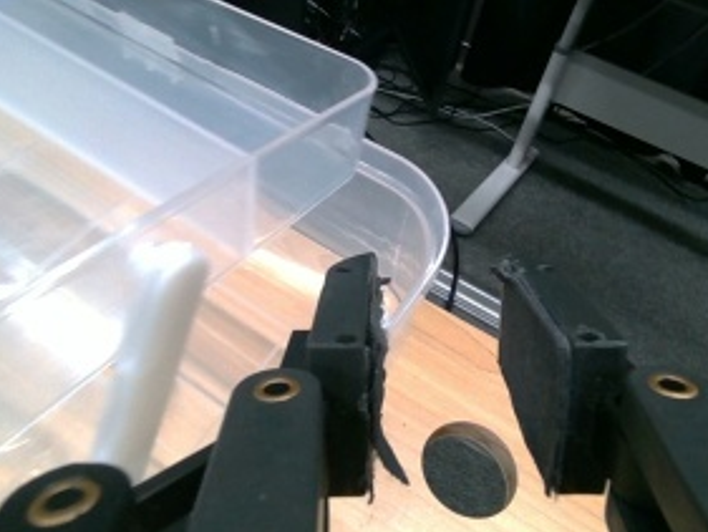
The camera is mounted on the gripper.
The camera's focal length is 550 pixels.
Where in the image do you see the dark disc, and how far from the camera (in centimeters)? It may not be in the frame, in which case answer 'can't see it'. -> 467,470, 27 cm
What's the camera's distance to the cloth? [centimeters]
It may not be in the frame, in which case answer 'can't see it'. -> can't see it
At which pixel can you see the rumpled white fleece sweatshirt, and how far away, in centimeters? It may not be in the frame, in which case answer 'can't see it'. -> can't see it
The spot at 638,1 is it farther from camera than the spot at 658,182? (yes/no) -> No
